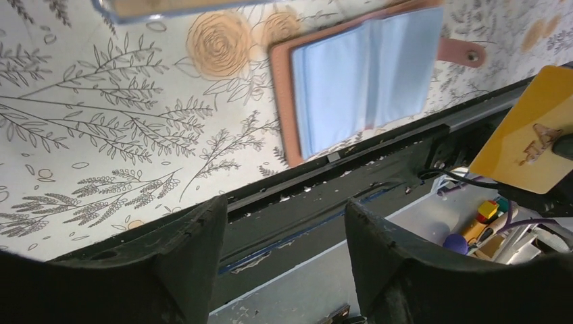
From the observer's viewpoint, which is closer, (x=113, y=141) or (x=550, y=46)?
(x=113, y=141)

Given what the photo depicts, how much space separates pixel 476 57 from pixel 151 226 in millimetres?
303

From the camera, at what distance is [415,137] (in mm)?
353

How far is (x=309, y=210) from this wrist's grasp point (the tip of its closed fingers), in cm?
16.6

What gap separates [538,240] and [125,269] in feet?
5.14

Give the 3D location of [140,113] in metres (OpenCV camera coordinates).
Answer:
(-0.085, -0.030, 0.168)

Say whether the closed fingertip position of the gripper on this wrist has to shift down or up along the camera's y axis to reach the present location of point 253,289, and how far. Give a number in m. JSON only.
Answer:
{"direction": "down", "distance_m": 0.124}

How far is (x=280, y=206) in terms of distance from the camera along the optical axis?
11.11 inches

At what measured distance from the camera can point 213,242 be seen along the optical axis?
0.12m

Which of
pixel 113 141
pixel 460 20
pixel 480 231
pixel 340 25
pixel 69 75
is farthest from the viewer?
pixel 480 231

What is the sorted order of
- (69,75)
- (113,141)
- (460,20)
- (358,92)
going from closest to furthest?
(69,75), (113,141), (358,92), (460,20)

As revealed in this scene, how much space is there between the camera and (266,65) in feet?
0.64

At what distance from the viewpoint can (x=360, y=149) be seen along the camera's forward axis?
0.31 meters

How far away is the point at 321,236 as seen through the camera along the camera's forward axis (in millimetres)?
346

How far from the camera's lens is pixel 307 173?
280 mm

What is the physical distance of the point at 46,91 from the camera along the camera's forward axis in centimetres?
14.0

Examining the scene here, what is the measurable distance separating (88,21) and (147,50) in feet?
0.09

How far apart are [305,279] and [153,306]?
0.35m

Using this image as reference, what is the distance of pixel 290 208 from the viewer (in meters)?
0.29

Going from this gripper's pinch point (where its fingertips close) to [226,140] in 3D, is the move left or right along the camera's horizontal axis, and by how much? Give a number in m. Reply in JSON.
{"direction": "left", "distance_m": 0.042}

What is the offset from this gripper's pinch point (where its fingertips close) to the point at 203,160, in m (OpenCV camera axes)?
(-0.058, -0.022, 0.058)

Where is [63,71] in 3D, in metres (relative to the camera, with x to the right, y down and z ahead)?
(-0.108, -0.045, 0.139)

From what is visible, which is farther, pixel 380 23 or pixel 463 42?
pixel 463 42

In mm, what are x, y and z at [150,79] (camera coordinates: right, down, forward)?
(-77, -48, 161)

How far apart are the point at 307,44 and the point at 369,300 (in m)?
0.16

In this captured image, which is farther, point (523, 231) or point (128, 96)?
point (523, 231)

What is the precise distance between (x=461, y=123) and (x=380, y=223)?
13.79 inches
